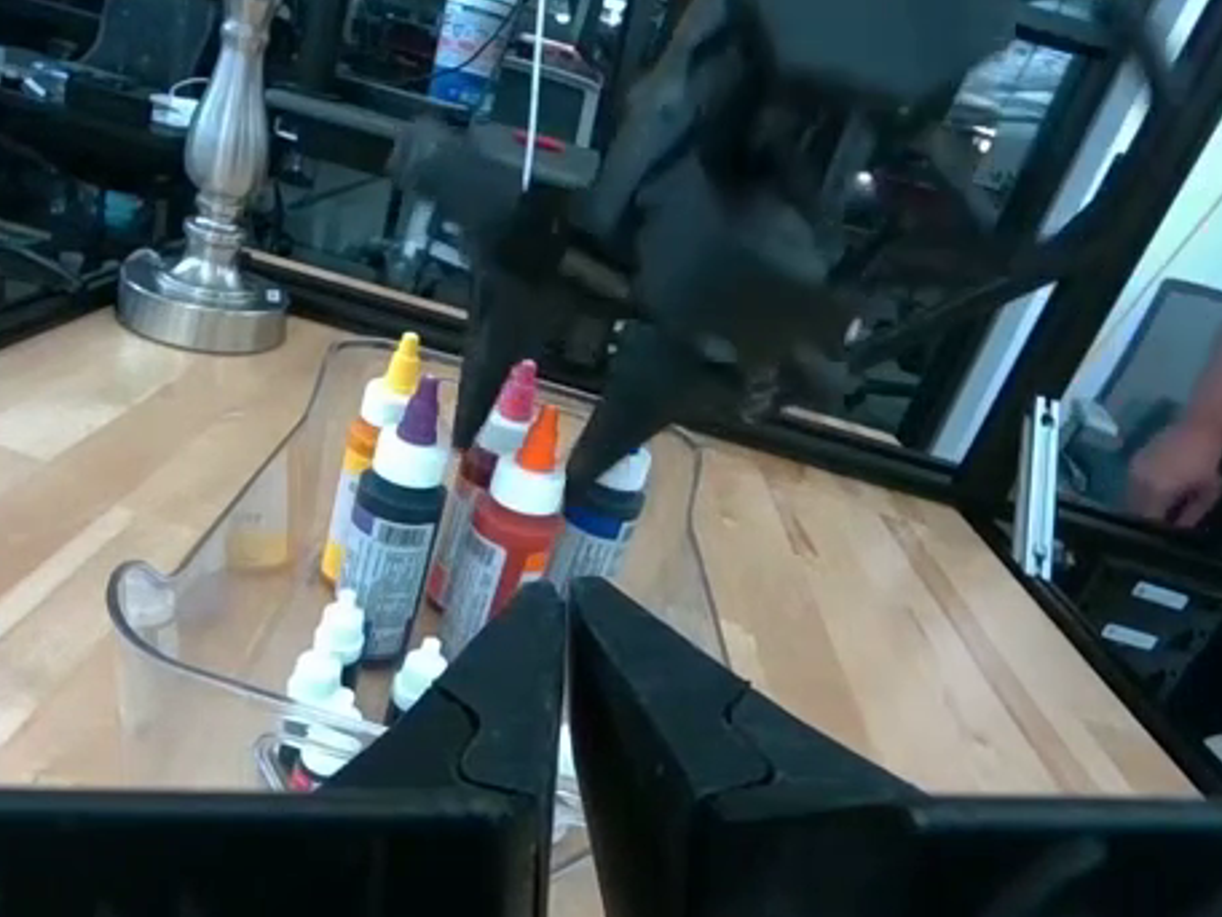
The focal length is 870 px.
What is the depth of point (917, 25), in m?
0.203
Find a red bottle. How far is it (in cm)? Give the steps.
Pixel: (507, 542)
Opposite edges: (472, 519), (547, 554)
Span in pixels = √((547 - 472)² + (554 - 519)²) = 83 px
Actual span ≈ 3.3 cm
Distance from the camera = focal length · actual span / span in pixels = 870 · 3.3 / 83 = 34.6 cm
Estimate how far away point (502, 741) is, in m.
0.065
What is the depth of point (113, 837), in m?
0.035
